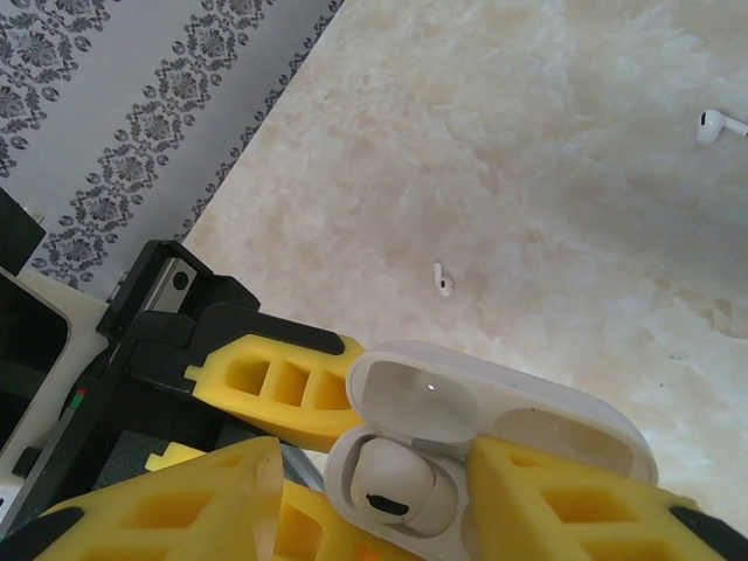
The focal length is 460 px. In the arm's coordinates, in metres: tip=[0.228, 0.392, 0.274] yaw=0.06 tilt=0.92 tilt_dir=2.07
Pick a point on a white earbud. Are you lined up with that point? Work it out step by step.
White earbud: pixel (395, 482)
Spot straight below the gripper: (377, 459)
Gap right in the image ≈ 0.005 m
Gap up in the image ≈ -0.004 m
Image right, in the arm's axes = (cos(yaw), sin(yaw)) = (cos(0.06), sin(0.06)) = (0.998, 0.060)
Image up, in the arm's axes = (-sin(yaw), cos(yaw)) = (-0.060, 0.998)
Move = gap right × image right + gap up × image up = 0.005 × (0.998, 0.060) + (-0.004) × (-0.060, 0.998) = (0.005, -0.004) m
Target = tip + move = (0.228, 0.392) + (0.005, -0.004) = (0.233, 0.388) m
Distance to move = √(0.005² + (-0.004)²) = 0.006 m
Lined up (within 0.02 m)? 0.006 < 0.02, so yes
